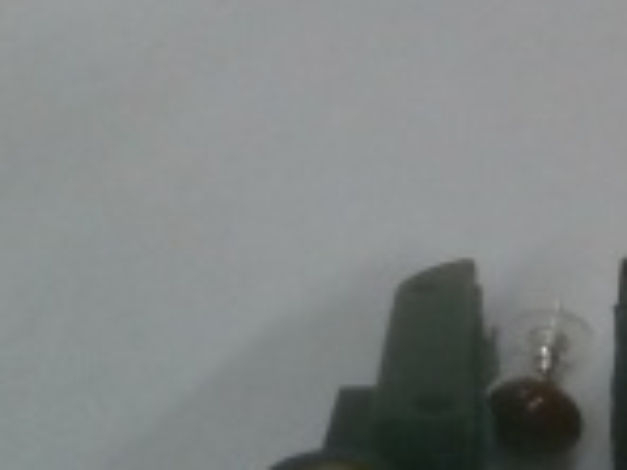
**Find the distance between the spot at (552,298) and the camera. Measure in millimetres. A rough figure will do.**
~112mm

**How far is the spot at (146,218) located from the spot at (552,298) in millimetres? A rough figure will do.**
~53mm

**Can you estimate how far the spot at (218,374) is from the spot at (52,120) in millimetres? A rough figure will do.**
~44mm

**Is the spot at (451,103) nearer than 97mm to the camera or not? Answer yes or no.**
no

